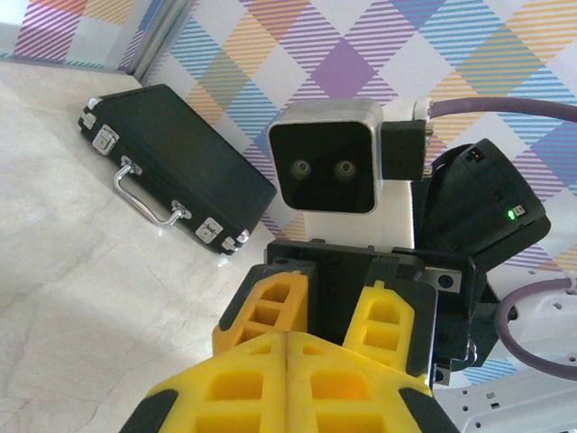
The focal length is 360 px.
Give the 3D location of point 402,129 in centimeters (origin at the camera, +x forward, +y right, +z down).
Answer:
(12.8, 4.3, -3.2)

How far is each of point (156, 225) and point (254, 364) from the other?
18.59 inches

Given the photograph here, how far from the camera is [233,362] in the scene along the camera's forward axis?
7.3 centimetres

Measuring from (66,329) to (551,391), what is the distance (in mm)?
472

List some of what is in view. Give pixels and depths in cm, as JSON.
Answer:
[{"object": "black case", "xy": [172, 159], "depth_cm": 52.2}]

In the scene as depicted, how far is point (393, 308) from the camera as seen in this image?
0.401ft

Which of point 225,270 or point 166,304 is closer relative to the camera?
point 166,304

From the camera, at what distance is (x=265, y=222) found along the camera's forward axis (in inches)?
29.41

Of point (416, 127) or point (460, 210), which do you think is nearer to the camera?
point (416, 127)

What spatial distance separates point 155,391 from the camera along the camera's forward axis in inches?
2.48

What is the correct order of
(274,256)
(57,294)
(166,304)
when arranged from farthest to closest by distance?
1. (166,304)
2. (57,294)
3. (274,256)

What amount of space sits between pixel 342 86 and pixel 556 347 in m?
0.522

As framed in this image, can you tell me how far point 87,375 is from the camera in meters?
0.328

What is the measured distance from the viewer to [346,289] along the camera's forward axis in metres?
0.158

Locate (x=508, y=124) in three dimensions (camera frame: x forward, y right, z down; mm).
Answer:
(572, 368, -151)

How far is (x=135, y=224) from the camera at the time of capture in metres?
0.485

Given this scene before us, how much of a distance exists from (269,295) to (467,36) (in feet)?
1.983

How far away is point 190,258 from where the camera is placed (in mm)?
515
